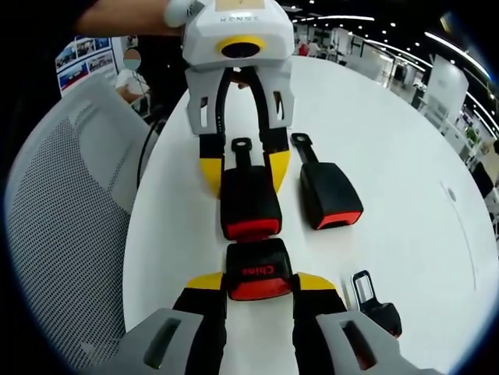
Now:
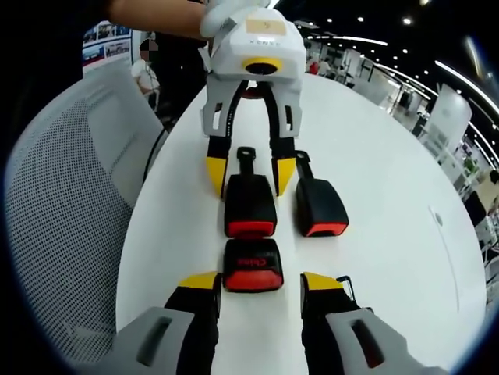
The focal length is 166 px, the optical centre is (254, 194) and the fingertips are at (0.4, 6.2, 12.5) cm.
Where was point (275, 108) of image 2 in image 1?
[263, 96]
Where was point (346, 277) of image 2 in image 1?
[365, 272]
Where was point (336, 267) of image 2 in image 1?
[352, 261]
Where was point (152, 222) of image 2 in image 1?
[150, 229]
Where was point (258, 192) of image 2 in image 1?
[257, 187]
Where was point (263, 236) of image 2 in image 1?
[268, 235]
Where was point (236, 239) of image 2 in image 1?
[238, 243]
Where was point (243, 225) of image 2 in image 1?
[244, 226]
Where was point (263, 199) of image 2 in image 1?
[262, 195]
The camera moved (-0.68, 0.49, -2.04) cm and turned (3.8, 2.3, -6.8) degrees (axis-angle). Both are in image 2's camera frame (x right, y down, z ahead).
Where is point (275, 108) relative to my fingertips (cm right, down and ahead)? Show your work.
In image 1: (263, 96)
Lens distortion: too large to triangulate
Depth ≈ 15.7 cm
Right of the camera ≈ 2.2 cm
Down from the camera ≈ -8.9 cm
From the fingertips = (right, down, depth) − fingertips = (2.2, -8.9, 15.7) − (0.4, 6.2, 12.5) = (1.8, -15.1, 3.2) cm
Is that point where the fingertips would close? no
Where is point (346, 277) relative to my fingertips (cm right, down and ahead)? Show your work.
In image 1: (365, 272)
Lens distortion: too large to triangulate
Depth ≈ 14.0 cm
Right of the camera ≈ 9.7 cm
Down from the camera ≈ 8.9 cm
From the fingertips = (right, down, depth) − fingertips = (9.7, 8.9, 14.0) − (0.4, 6.2, 12.5) = (9.3, 2.7, 1.5) cm
Is that point where the fingertips would close? no
